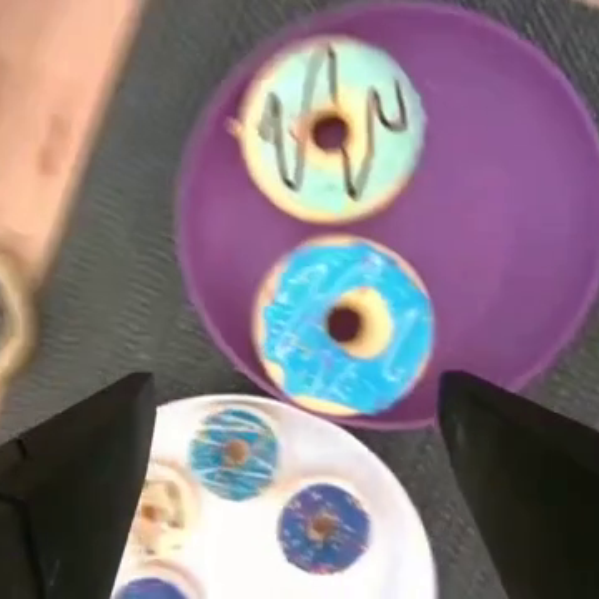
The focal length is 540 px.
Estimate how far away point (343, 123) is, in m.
0.24
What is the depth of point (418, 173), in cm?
26.2
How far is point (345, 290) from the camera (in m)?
0.24
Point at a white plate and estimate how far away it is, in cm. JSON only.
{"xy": [232, 556], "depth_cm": 28.6}
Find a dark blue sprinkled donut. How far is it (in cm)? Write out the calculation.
Location: (323, 523)
Opposite edges: (291, 562), (355, 498)
Apparent size = sqrt((355 - 291)^2 + (562 - 498)^2) = 91 px
Actual size: about 4.6 cm
Distance = focal length * actual size / apparent size = 540 * 4.6 / 91 = 27.3 cm
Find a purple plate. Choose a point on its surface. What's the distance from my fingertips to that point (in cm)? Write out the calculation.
Where the fingertips would meet: pixel (301, 399), depth: about 11.0 cm
Purple plate: pixel (498, 217), depth: about 25.8 cm
Forward = object depth - fingertip depth = 25.8 - 11.0 = 14.8 cm
Right of the fingertips: about 10.8 cm
Down from the fingertips: about -6.1 cm
Distance = sqrt(forward^2 + right^2 + down^2) = sqrt(14.8^2 + 10.8^2 + (-6.1)^2) = 19.3 cm
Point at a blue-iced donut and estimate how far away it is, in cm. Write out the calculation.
Location: (235, 441)
Opposite edges: (234, 408), (234, 499)
Apparent size = 499 - 408 = 91 px
Actual size: about 4.7 cm
Distance = focal length * actual size / apparent size = 540 * 4.7 / 91 = 27.9 cm
